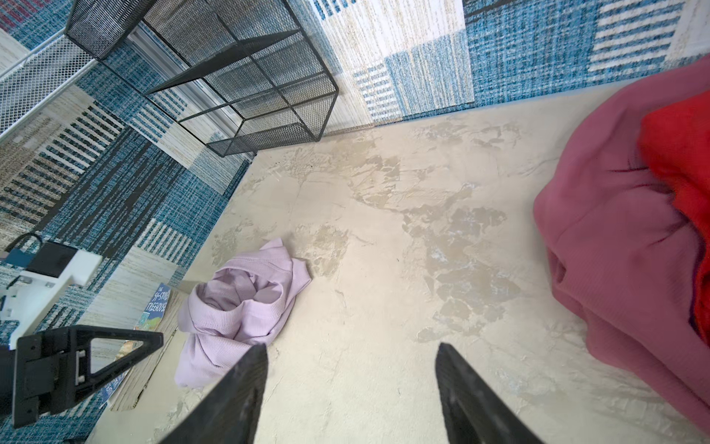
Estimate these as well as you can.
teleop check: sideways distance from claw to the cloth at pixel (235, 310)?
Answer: Left 158 millimeters
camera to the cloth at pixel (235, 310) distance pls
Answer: 348 millimeters
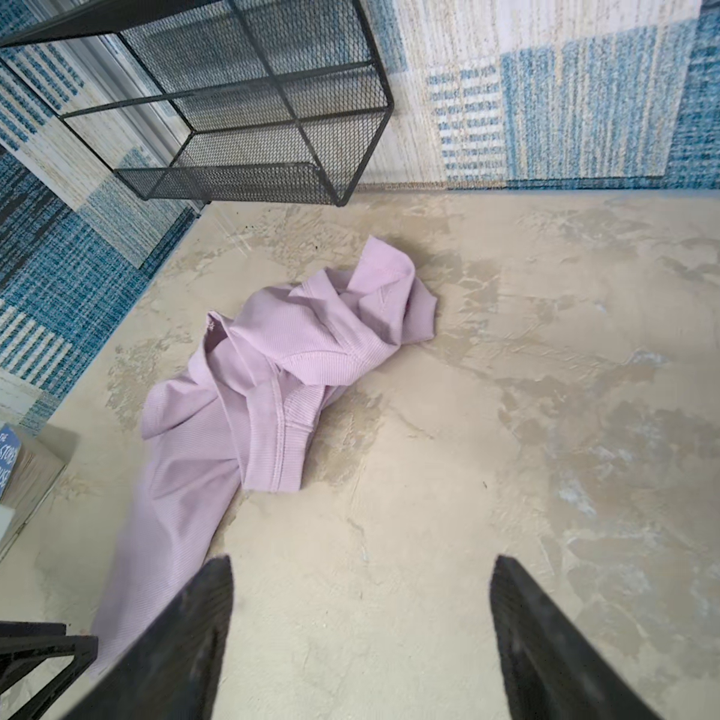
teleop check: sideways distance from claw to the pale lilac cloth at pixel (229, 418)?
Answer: Left 104 millimeters
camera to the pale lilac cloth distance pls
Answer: 333 millimeters
